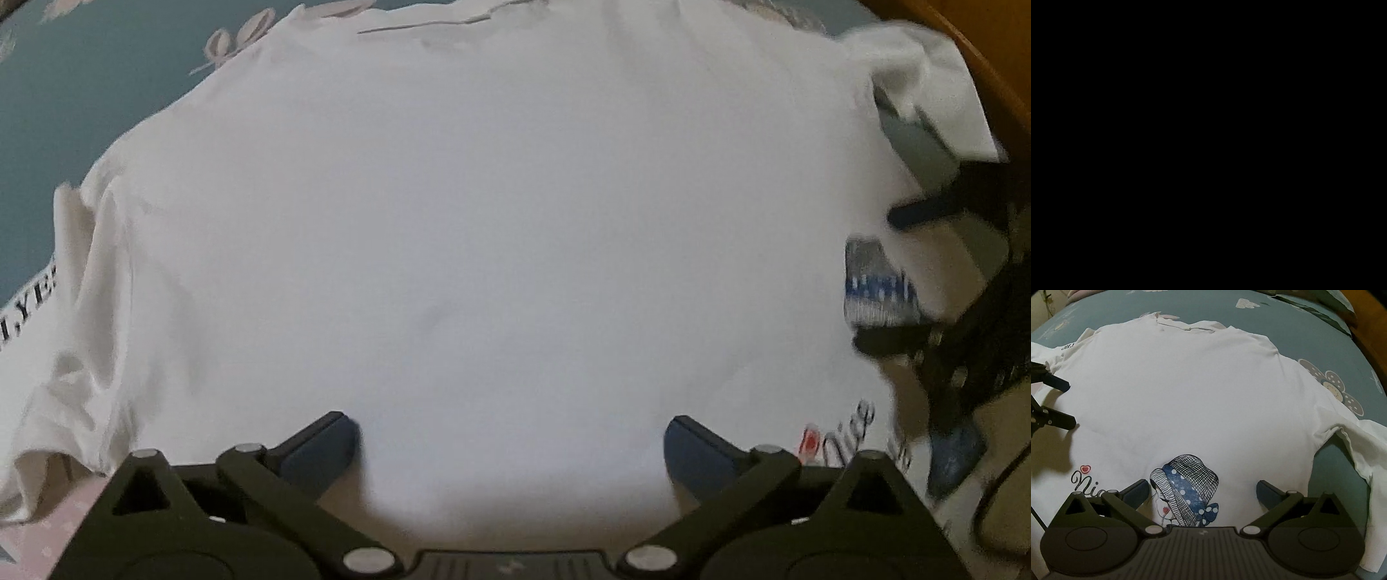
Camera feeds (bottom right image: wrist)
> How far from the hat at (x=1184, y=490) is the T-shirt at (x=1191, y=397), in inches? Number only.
4.3
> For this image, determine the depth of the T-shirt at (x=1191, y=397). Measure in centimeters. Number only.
18.9
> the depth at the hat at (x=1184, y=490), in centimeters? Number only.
12.9
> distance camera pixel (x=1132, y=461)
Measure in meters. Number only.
0.152
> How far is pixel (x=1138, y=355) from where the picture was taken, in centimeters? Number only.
22.2
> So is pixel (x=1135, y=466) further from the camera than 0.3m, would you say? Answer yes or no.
No.
